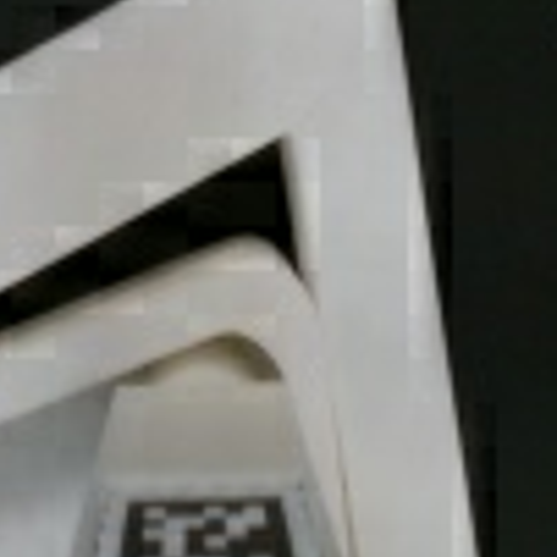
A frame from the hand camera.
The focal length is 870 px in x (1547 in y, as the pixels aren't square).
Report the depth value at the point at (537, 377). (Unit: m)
0.186
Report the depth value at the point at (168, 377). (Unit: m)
0.154
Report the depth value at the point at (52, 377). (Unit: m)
0.150
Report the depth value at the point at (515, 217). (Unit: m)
0.183
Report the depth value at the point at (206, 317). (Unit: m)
0.152
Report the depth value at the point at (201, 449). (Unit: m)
0.125
